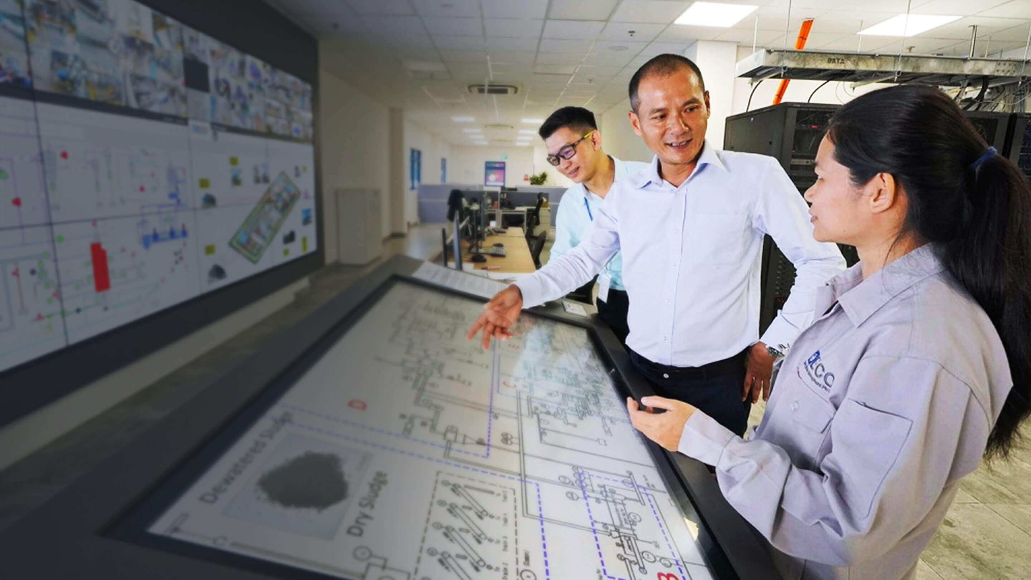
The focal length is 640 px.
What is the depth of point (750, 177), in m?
1.550
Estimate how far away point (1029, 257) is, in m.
0.874
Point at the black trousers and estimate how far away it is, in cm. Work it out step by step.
Location: (703, 387)
Edge pixels: (630, 359), (751, 405)
Size in the image = sqrt((751 - 630)^2 + (405 - 359)^2) = 129 px
True size: about 32.4 cm
Distance = focal length * true size / size in the image = 640 * 32.4 / 129 = 160.7 cm
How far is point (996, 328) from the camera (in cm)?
87.6
